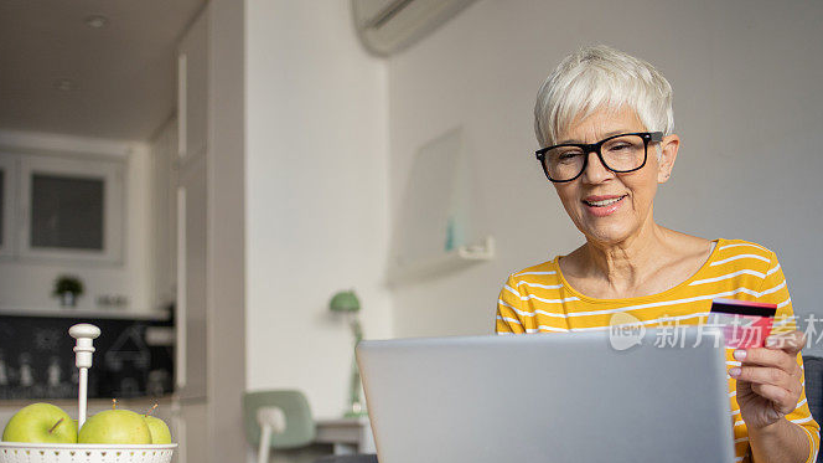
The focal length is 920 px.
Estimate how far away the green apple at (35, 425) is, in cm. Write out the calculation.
Opposite edges: (3, 429), (77, 429)
Physical size ≈ 8.4 cm
Apparent size = 77 − 3 = 74 px
Distance = focal length × physical size / apparent size = 920 × 8.4 / 74 = 104.4 cm
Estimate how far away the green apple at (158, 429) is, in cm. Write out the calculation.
Opposite edges: (153, 415), (161, 445)
Physical size ≈ 3.7 cm
Apparent size = √((161 − 153)² + (445 − 415)²) = 31 px
Distance = focal length × physical size / apparent size = 920 × 3.7 / 31 = 109.8 cm
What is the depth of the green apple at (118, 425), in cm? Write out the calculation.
Opposite edges: (78, 430), (150, 431)
Physical size ≈ 8.0 cm
Apparent size = √((150 − 78)² + (431 − 430)²) = 72 px
Distance = focal length × physical size / apparent size = 920 × 8.0 / 72 = 102.2 cm
